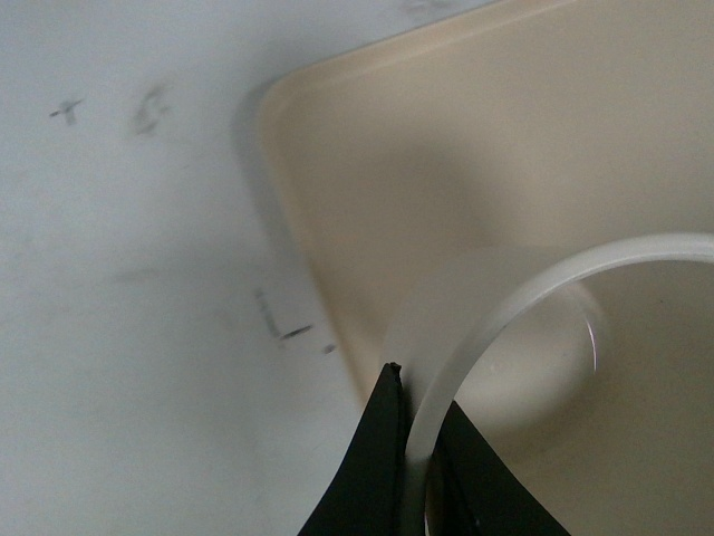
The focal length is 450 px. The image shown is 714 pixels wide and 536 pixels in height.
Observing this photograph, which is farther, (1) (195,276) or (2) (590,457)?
(1) (195,276)

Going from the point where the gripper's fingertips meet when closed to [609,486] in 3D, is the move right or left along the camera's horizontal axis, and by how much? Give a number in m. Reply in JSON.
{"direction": "right", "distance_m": 0.070}

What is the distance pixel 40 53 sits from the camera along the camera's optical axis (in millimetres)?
254

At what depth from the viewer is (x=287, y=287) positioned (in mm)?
235

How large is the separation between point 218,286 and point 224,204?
0.04m

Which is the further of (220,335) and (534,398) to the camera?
(220,335)

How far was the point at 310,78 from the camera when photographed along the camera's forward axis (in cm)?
24.9

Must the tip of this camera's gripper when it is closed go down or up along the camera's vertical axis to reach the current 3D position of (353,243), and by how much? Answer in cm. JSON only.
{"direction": "up", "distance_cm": 3.8}

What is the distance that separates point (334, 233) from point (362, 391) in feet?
0.27

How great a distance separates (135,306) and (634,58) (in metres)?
0.32

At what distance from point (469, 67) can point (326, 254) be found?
0.14m

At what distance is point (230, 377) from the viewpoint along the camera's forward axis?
0.745ft

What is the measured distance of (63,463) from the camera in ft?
0.72

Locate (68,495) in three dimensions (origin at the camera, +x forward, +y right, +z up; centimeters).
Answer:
(21.7, -14.2, -10.9)

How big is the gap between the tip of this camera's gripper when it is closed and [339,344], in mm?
129

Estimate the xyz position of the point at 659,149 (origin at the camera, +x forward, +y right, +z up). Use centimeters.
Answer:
(25.1, 17.2, 7.1)

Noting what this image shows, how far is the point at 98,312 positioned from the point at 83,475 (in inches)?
3.18

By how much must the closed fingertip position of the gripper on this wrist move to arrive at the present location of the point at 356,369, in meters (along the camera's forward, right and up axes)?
(0.125, -0.009, -0.027)

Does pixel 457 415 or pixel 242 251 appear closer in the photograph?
pixel 457 415

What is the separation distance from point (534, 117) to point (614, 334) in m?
0.15

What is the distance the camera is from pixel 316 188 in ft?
0.79

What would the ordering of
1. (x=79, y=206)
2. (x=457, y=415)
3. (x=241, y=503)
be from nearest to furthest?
(x=457, y=415) < (x=241, y=503) < (x=79, y=206)

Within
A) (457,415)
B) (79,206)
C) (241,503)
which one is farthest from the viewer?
(79,206)

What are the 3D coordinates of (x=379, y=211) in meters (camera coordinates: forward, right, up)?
(0.241, 0.013, 0.034)

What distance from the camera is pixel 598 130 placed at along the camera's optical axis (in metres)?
0.25

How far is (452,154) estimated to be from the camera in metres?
0.25

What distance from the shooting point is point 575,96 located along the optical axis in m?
0.26
